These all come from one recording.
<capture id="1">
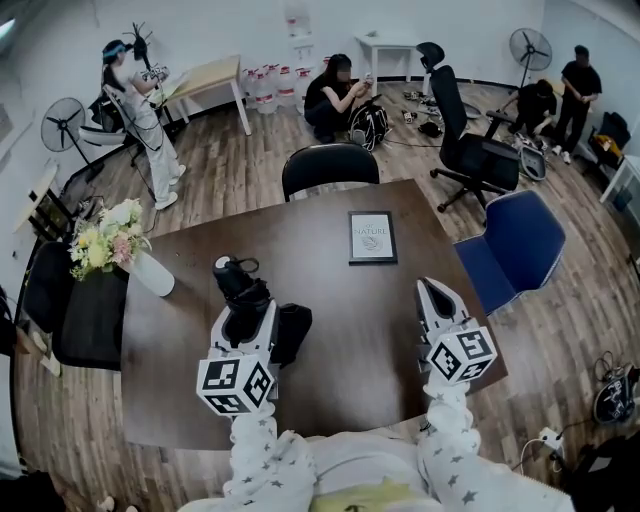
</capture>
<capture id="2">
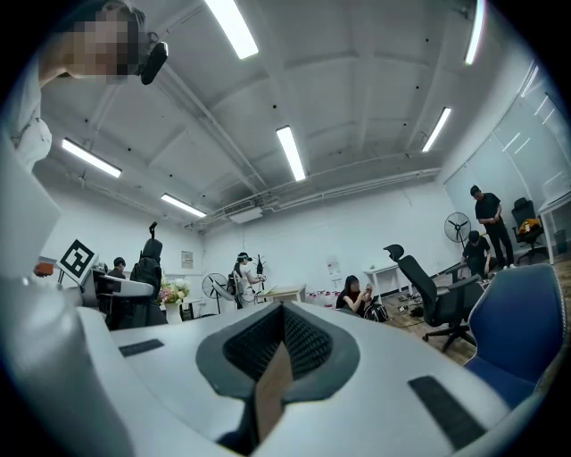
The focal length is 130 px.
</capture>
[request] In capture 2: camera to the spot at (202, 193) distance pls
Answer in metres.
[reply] 2.99 meters
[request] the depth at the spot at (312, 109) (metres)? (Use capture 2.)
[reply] 1.83 meters
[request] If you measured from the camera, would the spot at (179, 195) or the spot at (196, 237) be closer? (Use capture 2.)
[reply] the spot at (179, 195)
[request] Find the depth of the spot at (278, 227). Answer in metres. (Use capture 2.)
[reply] 3.56 meters
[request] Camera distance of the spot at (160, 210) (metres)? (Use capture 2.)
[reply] 2.60 meters
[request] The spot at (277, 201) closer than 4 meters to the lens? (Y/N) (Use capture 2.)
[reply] Y
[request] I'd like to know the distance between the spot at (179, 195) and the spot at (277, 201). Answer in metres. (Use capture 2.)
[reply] 2.48 meters
